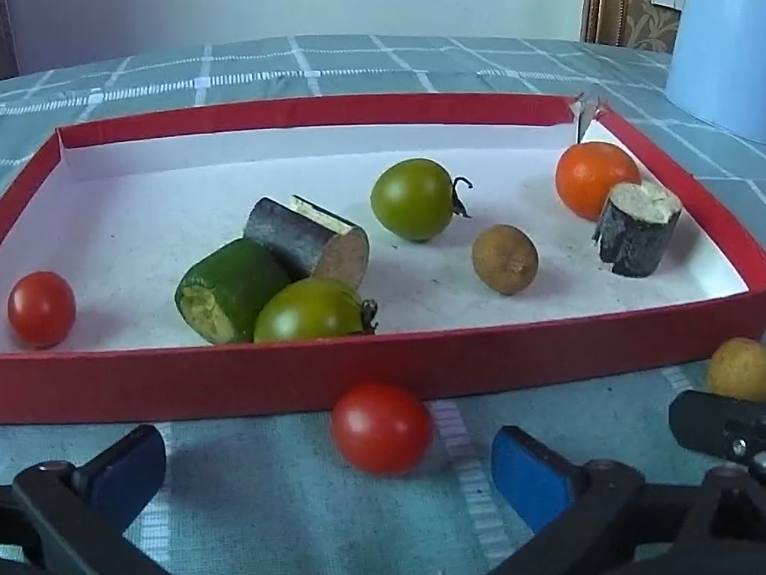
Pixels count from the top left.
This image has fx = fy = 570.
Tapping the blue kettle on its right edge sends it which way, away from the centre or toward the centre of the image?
toward the centre
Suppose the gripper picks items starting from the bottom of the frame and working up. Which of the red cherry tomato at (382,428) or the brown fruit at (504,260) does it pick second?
the brown fruit
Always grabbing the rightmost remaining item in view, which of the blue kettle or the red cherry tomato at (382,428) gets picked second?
the red cherry tomato
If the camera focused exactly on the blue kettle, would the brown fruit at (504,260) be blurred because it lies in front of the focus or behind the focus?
in front of the focus
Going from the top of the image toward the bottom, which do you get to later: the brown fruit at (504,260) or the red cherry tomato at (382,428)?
the red cherry tomato
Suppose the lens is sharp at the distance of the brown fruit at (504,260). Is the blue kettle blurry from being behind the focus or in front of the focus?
behind the focus
